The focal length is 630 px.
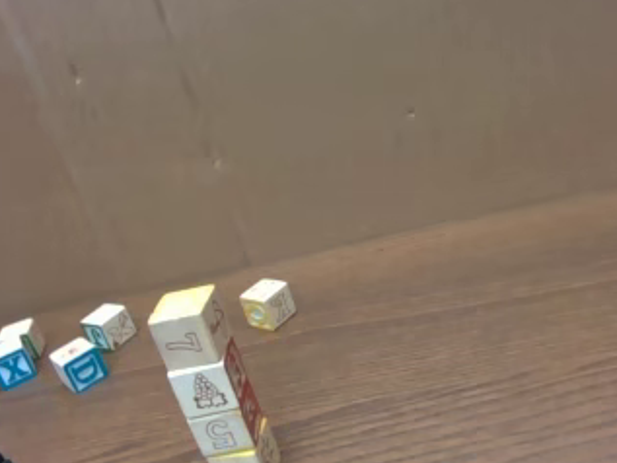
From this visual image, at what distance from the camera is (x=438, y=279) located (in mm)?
522

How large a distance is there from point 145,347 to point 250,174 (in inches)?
7.52

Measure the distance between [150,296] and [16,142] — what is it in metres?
0.198

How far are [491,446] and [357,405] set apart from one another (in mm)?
95

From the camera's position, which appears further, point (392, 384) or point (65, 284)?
point (65, 284)

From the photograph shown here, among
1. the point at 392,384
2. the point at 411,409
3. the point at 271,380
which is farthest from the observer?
the point at 271,380

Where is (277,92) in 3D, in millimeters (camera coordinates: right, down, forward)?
(-27, -127, 588)

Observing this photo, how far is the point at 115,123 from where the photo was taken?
0.618 metres

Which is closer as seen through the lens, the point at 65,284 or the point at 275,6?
the point at 275,6

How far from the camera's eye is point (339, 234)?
64.1 cm

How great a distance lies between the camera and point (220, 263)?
0.671 metres

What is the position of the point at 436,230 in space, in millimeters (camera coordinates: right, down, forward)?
(127, -1, 613)

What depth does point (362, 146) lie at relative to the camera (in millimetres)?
600

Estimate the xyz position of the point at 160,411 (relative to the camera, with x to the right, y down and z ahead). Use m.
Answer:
(-0.107, 0.131, 0.462)

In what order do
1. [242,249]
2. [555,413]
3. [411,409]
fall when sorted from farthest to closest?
[242,249] → [411,409] → [555,413]

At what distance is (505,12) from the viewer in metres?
0.537

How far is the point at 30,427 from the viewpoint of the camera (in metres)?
0.490

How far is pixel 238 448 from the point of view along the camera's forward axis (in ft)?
1.122

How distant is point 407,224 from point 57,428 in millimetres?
360

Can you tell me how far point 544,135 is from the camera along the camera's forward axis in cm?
57.6

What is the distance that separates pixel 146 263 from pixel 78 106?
0.566 feet

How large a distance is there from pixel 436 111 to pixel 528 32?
0.103 metres

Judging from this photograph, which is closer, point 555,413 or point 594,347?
point 555,413
